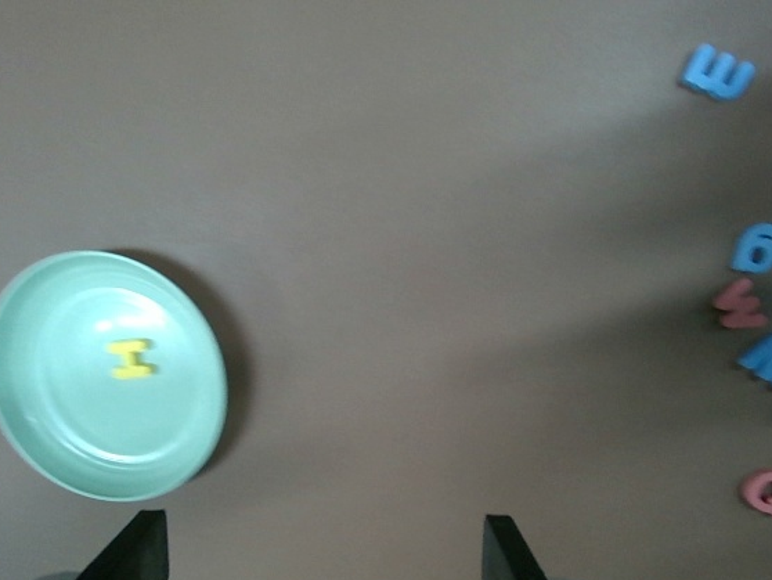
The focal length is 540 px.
[request] In terms of the image's left and right, which way does the green plate at (x=104, y=377) go to reach the blue letter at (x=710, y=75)?
[reply] Right.
[request] With respect to the picture, does the blue letter head down or up to reach the green plate at (x=104, y=377)?
[reply] Down.
[request] Moving the gripper 8 centimeters ahead, are its fingertips carried past the blue letter?
[reply] No.
